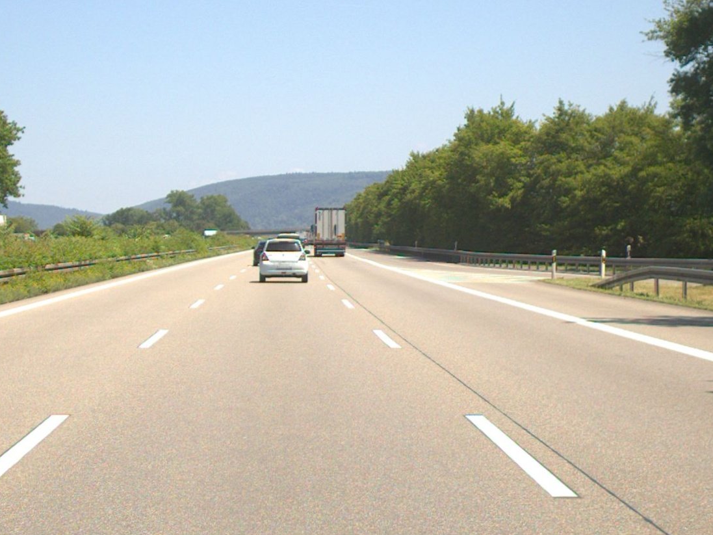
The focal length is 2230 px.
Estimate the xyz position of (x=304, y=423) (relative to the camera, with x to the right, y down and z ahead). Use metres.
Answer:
(-0.43, 1.27, 18.32)

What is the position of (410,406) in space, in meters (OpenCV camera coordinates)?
(0.49, 1.25, 20.16)

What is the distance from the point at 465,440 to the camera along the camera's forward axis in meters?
17.0

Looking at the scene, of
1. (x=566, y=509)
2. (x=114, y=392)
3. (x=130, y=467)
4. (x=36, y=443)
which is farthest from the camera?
(x=114, y=392)

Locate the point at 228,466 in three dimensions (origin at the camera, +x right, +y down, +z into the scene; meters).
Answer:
(-0.86, 1.33, 14.93)

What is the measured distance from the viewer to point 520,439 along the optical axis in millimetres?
16991

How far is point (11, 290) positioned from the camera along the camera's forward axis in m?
50.1

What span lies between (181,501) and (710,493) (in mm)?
3189

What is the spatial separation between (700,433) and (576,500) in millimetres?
4761

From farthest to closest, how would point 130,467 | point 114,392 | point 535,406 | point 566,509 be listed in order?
point 114,392 → point 535,406 → point 130,467 → point 566,509

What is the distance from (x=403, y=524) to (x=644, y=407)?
27.2 ft

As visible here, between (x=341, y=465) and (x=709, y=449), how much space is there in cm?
287

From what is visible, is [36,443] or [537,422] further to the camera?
[537,422]

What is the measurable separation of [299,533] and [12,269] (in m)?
43.5

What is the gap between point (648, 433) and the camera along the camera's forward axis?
17.6m

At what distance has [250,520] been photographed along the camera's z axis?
476 inches

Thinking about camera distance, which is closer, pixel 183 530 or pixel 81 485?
pixel 183 530

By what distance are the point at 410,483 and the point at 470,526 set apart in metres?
2.10

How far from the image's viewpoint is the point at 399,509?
12.6 metres

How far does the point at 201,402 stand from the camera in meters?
20.6

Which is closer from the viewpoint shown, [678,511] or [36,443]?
[678,511]

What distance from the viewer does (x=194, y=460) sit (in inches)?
606

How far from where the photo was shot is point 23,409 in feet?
64.7
